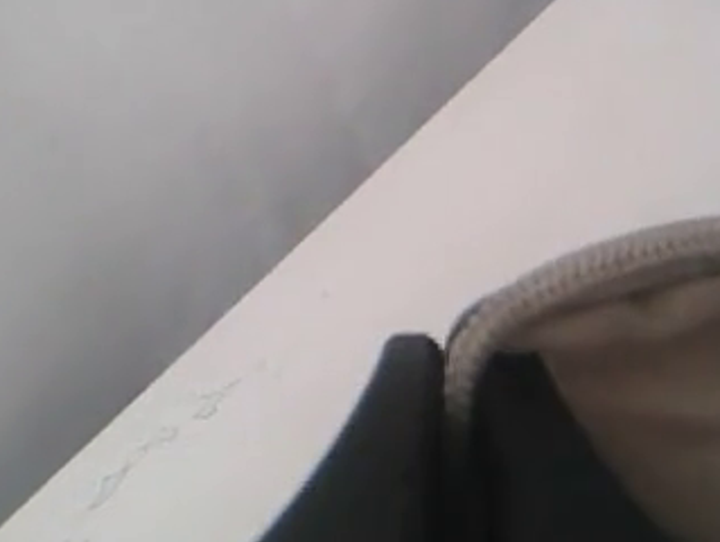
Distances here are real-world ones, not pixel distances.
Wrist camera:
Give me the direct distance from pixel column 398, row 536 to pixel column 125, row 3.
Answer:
44.1cm
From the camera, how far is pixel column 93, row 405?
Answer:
56.6cm
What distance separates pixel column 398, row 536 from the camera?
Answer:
8.2cm
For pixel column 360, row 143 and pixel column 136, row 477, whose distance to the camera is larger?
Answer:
Pixel column 360, row 143
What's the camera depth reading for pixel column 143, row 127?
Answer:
52.0cm
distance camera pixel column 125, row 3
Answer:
48.8cm
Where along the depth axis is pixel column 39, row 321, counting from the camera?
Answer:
52.5cm
